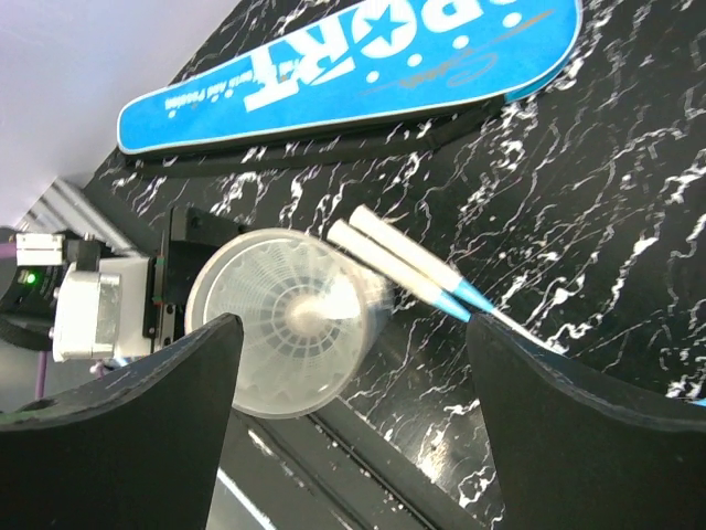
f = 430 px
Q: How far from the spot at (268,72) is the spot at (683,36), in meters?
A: About 0.556 m
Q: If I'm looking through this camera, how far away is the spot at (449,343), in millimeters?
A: About 510 mm
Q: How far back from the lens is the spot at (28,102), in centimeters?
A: About 61.1 cm
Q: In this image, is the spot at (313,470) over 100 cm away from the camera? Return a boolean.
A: False
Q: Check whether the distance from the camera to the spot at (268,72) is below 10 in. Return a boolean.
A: False
